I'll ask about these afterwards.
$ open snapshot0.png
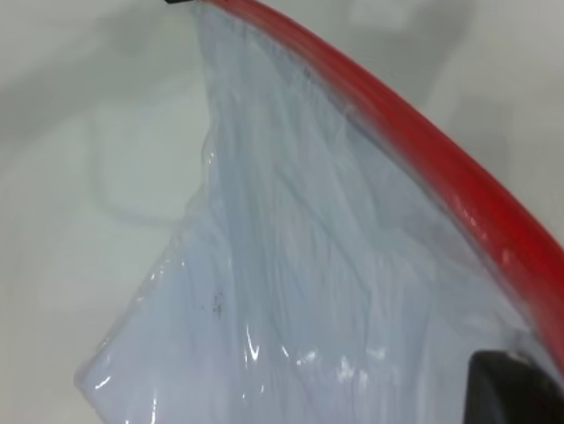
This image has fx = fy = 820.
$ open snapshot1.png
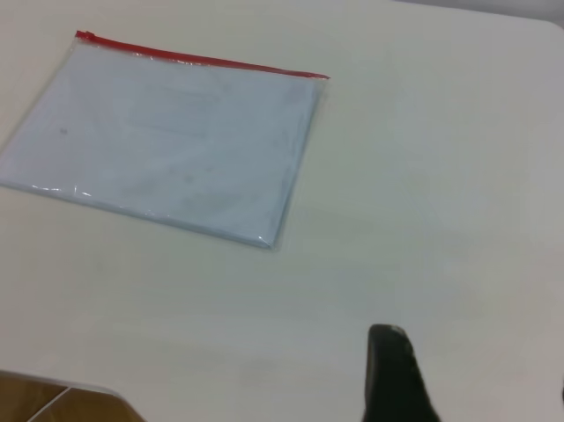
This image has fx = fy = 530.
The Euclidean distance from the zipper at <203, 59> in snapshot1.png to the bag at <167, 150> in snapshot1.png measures 14.3 centimetres.
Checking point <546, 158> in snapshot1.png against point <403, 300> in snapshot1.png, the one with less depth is point <403, 300> in snapshot1.png.
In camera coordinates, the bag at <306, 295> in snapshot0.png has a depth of 35.6 centimetres.
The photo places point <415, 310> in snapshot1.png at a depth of 49.7 centimetres.
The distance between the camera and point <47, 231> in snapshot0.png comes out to 45.5 centimetres.
